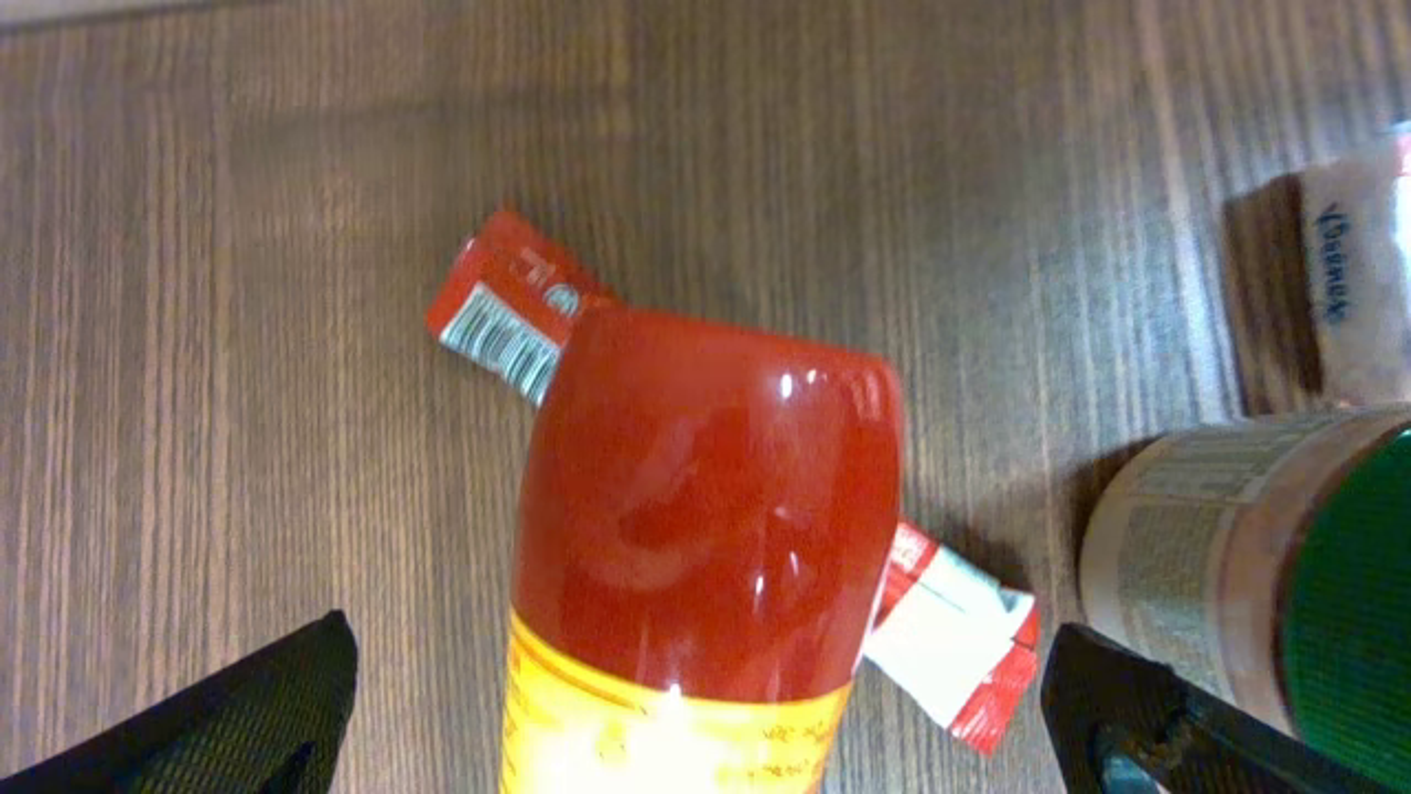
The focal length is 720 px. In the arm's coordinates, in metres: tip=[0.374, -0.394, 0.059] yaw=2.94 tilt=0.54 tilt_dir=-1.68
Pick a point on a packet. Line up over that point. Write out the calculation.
Packet: at (953, 638)
Going straight down, the gripper lands at: (715, 584)
Gap right in the image ≈ 0.048 m
Gap up in the image ≈ -0.009 m
Image right, in the arm's axes = (cos(yaw), sin(yaw)) = (cos(2.94), sin(2.94)) = (-0.980, 0.200)
Image up, in the arm's axes = (-sin(yaw), cos(yaw)) = (-0.200, -0.980)
Move = gap right · image right + gap up · image up = 0.048 · (-0.980, 0.200) + (-0.009) · (-0.200, -0.980) = (-0.045, 0.018) m
New position = tip + move = (0.374, -0.394) + (-0.045, 0.018) = (0.329, -0.376) m
Distance to move = √((-0.045)² + 0.018²) = 0.048 m
Lined up to begin with (within 0.02 m)? 0.048 ≥ 0.02, so no
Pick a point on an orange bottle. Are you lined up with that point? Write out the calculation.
Orange bottle: at (713, 475)
Going straight down, the gripper lands at: (715, 584)
Gap right in the image ≈ 0.002 m
Gap up in the image ≈ 0.024 m
Image right, in the arm's axes = (cos(yaw), sin(yaw)) = (cos(2.94), sin(2.94)) = (-0.980, 0.200)
Image up, in the arm's axes = (-sin(yaw), cos(yaw)) = (-0.200, -0.980)
Move = gap right · image right + gap up · image up = 0.002 · (-0.980, 0.200) + 0.024 · (-0.200, -0.980) = (-0.007, -0.023) m
New position = tip + move = (0.374, -0.394) + (-0.007, -0.023) = (0.367, -0.417) m
Distance to move = √((-0.007)² + (-0.023)²) = 0.024 m
Lined up (within 0.02 m)? 0.024 ≥ 0.02, so no
